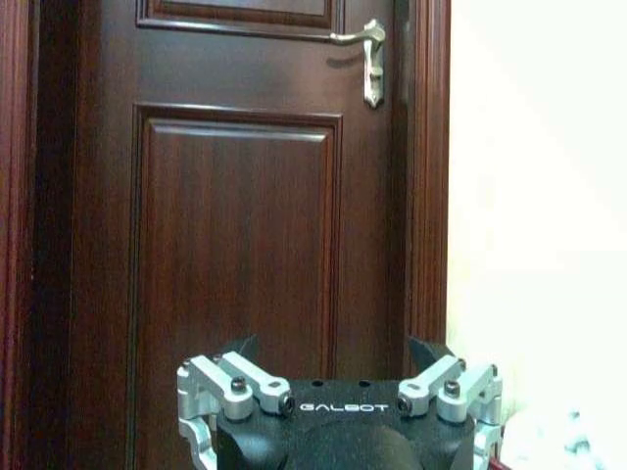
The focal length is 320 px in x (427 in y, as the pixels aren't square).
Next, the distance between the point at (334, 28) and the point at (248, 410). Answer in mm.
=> 720 mm
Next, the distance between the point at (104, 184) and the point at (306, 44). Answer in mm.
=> 491 mm
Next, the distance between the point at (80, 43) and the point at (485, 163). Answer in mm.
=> 861 mm
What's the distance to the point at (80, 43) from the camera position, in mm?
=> 670 mm
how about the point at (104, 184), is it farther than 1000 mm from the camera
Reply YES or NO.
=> NO
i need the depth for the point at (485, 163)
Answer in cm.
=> 63.4 cm
